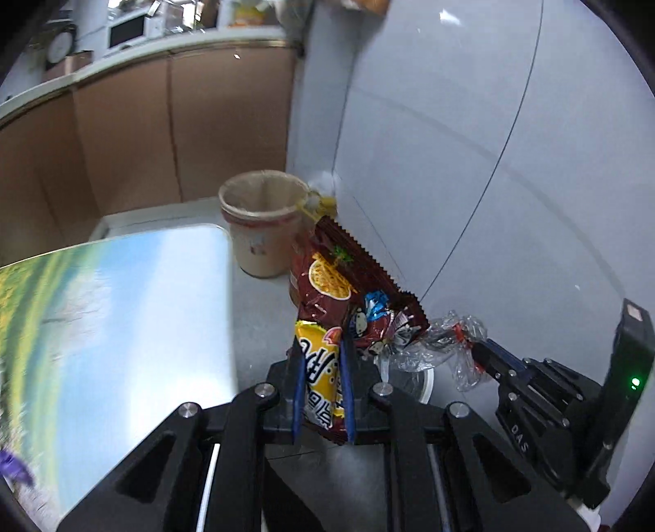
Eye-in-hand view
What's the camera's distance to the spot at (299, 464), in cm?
46.7 cm or so.
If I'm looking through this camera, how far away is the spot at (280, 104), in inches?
29.9 in, roughly.
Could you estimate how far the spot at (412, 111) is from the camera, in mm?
The spot at (412, 111) sits about 383 mm away.
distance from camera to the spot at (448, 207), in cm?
35.2 cm or so.
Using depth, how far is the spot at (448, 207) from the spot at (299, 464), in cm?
Approximately 61.8 cm.
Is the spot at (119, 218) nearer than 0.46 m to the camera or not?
no
